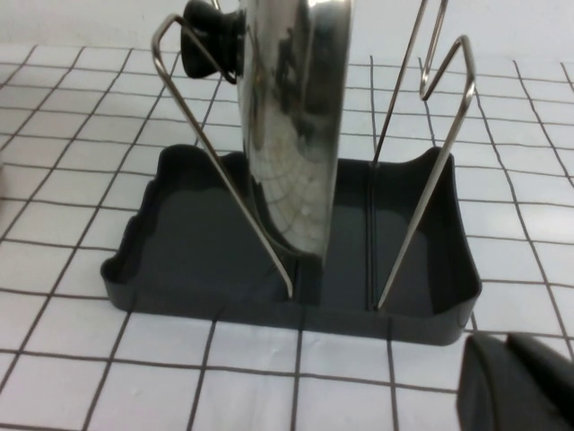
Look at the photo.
Euclidean the rack at pixel column 296, row 268–the lid at pixel column 296, row 125 ... 16 cm
farther of the rack at pixel column 296, row 268 and the lid at pixel column 296, row 125 ... The rack
proximity winner pixel column 308, row 291 vs pixel column 21, row 184 ... Pixel column 308, row 291
estimated depth of pixel column 316, row 212 ... 22 cm
